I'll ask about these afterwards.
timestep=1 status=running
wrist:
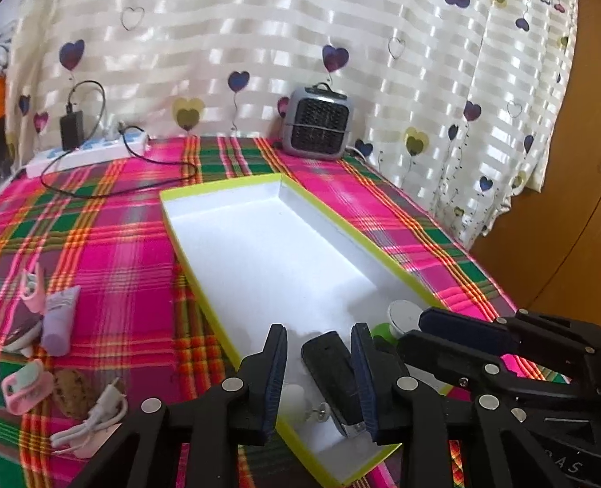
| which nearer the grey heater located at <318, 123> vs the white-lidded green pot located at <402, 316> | the white-lidded green pot |
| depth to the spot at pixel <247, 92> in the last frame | 47.8 cm |
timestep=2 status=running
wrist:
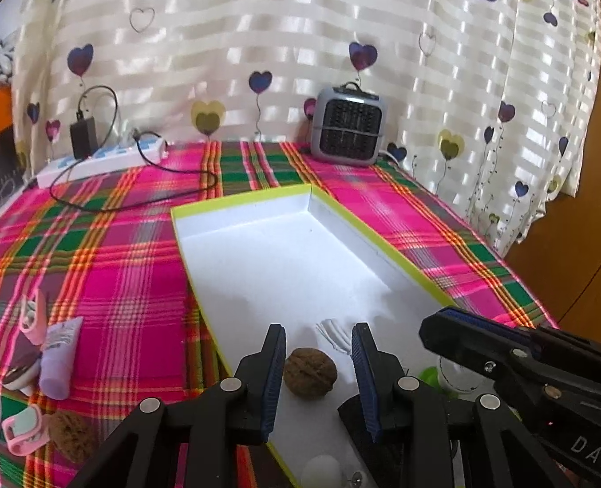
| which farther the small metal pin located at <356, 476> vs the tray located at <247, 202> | the tray |
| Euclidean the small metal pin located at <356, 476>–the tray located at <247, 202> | 23.8 cm |
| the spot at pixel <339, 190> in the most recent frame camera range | 36.8 cm |
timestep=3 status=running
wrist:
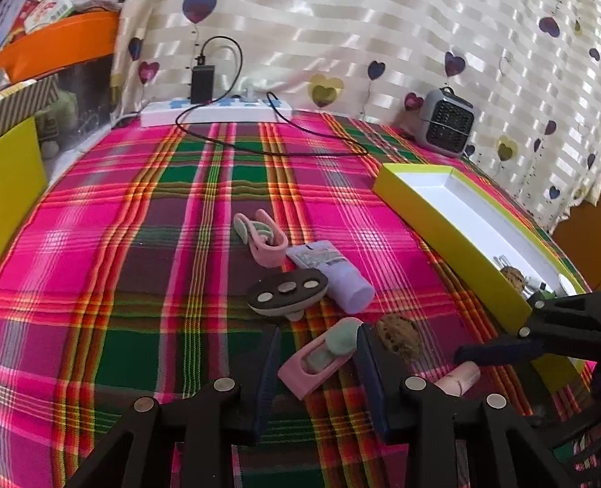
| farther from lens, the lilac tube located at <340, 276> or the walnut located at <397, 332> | the lilac tube |
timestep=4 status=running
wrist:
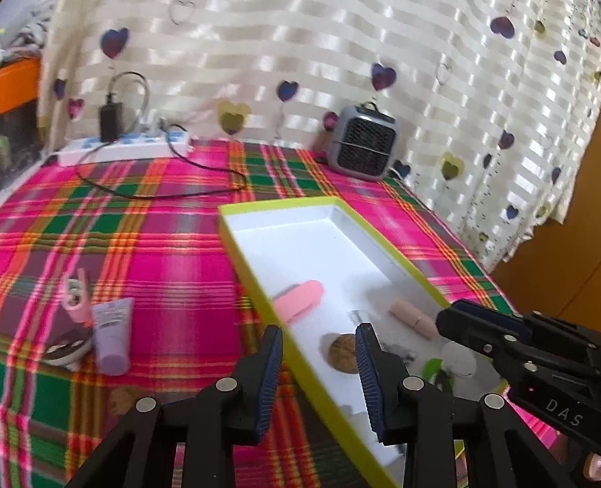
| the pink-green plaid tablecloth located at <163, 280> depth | 21.3 cm |
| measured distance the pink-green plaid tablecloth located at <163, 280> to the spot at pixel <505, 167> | 90.2 cm |
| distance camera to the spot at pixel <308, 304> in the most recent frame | 19.8 cm |
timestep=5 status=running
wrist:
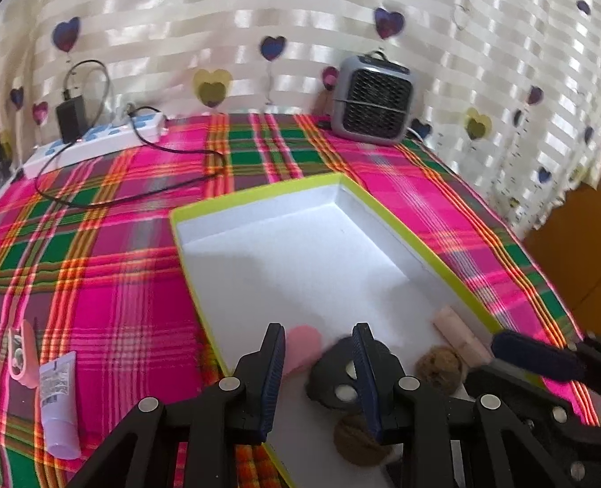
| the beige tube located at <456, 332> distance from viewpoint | 15.3 cm |
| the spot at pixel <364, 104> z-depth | 34.8 cm |
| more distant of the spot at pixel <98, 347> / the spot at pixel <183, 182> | the spot at pixel <183, 182> |
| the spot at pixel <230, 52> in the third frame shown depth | 39.9 cm |
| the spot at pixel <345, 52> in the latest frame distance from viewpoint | 37.6 cm |
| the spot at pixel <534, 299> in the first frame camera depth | 70.7 cm |
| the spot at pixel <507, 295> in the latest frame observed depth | 20.0 cm |
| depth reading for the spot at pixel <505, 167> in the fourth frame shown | 64.7 cm |
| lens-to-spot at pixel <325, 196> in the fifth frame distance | 24.4 cm |
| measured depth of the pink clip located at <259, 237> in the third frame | 18.2 cm |
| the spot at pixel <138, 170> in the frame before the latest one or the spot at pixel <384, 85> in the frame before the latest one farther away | the spot at pixel <384, 85> in the frame before the latest one |
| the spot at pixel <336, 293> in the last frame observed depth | 18.3 cm |
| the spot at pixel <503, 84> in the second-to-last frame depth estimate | 43.7 cm |
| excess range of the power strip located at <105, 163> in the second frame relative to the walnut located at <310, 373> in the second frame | 21.8 cm |
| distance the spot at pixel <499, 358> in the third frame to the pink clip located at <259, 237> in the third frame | 17.4 cm |
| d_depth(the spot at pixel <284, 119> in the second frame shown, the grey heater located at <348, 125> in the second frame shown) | 8.2 cm |
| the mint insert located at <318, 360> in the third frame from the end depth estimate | 12.0 cm |
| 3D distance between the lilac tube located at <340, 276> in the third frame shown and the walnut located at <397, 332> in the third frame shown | 4.8 cm |
